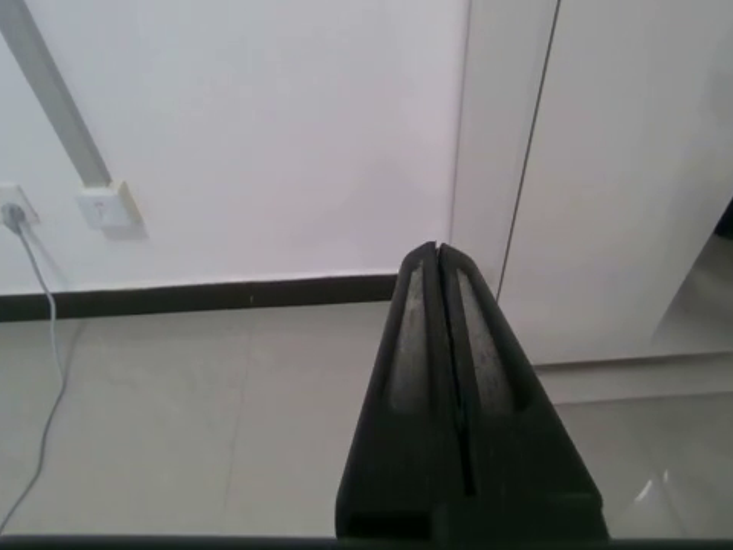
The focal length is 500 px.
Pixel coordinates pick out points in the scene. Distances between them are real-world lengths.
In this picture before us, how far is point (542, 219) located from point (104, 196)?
0.570 metres

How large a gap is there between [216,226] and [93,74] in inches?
9.71

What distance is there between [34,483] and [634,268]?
0.817 metres

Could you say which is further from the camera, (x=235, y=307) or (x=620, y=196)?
(x=235, y=307)

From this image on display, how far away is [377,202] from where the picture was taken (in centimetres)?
74.4

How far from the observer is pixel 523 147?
0.413m

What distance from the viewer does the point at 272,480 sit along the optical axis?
0.679 metres

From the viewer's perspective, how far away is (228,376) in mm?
792

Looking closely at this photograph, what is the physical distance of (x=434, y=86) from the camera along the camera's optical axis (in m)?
0.629

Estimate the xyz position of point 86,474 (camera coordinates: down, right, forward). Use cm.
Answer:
(27.5, -38.5, 70.2)

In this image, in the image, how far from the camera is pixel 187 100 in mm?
633

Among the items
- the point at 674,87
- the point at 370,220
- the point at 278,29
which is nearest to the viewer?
the point at 674,87

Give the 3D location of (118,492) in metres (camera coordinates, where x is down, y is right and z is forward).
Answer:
(0.293, -0.332, 0.681)

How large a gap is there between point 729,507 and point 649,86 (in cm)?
58.5

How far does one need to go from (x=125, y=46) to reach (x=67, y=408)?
52.7 cm

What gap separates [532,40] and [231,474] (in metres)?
0.632

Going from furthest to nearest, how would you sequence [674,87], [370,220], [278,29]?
[370,220], [278,29], [674,87]

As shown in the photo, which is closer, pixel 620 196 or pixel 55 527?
pixel 620 196

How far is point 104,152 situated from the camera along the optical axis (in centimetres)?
67.5

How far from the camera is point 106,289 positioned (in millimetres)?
836

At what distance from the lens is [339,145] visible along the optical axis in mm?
679

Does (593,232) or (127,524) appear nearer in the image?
(593,232)

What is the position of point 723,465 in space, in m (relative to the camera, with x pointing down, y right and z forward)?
(0.269, 0.503, 0.664)
